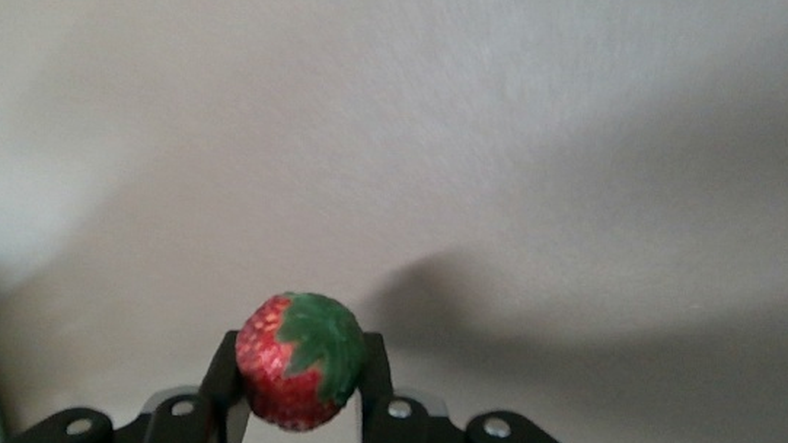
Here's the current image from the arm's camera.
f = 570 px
[INFO] the strawberry located at (300, 344) breadth: 1.2 inches
